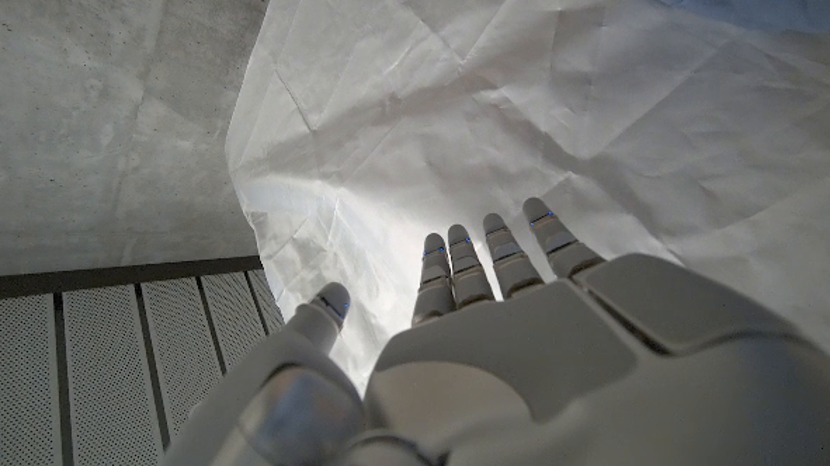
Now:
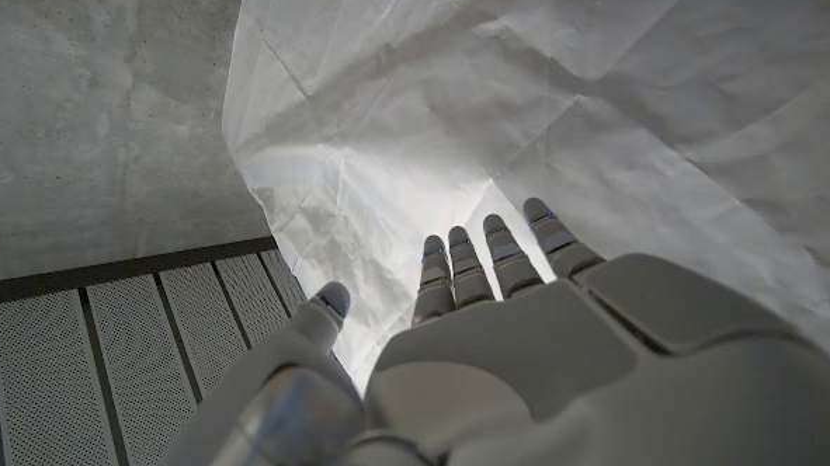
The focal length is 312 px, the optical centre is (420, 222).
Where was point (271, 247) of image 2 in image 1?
[259, 268]
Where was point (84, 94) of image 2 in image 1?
[93, 103]
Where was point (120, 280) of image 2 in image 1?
[99, 287]
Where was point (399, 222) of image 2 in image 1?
[387, 268]
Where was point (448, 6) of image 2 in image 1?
[453, 68]
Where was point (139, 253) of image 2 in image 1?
[124, 261]
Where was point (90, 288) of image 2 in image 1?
[67, 294]
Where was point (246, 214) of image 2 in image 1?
[238, 231]
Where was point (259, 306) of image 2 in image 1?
[239, 328]
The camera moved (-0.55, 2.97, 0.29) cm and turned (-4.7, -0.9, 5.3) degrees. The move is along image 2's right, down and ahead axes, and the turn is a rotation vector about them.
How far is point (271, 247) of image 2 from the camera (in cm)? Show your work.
In image 1: (259, 268)
Lens distortion: small
With the camera's turn undone = (259, 268) rotated by (4.7, 0.9, -5.3) degrees = (270, 256)
Shift in y = 256 - 247 = 9 px, too small to triangulate
Estimated depth ≈ 154.3 cm
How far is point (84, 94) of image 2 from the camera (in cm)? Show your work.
In image 1: (93, 103)
Lens distortion: small, but non-square pixels can throw off triangulation
Estimated depth ≈ 79.7 cm
